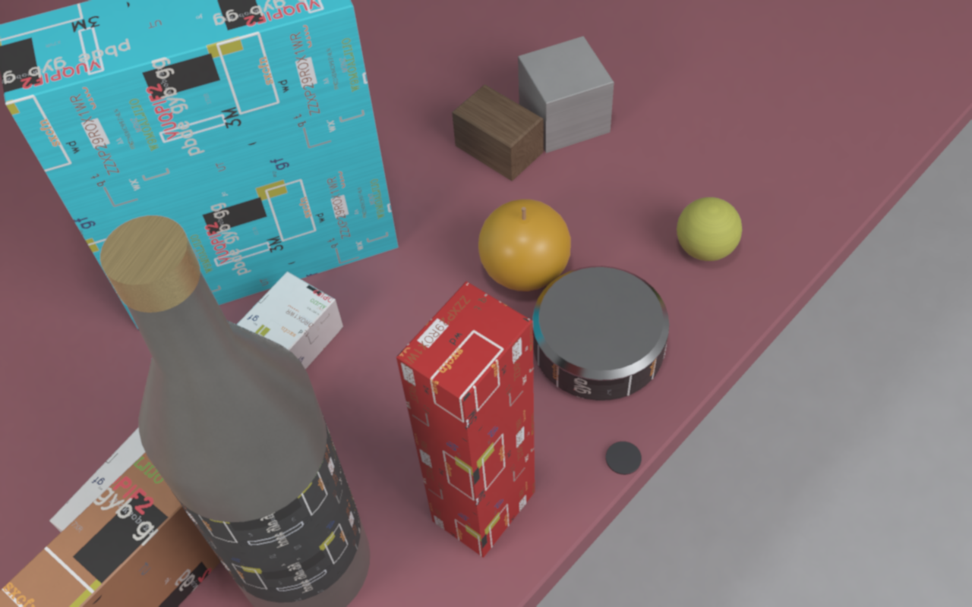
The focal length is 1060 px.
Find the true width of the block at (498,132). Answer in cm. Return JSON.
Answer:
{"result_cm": 7}
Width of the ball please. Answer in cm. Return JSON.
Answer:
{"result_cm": 4}
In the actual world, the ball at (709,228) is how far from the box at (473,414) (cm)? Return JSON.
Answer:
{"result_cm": 28}
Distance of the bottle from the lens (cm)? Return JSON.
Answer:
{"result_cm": 43}
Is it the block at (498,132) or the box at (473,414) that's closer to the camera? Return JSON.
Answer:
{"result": "box"}
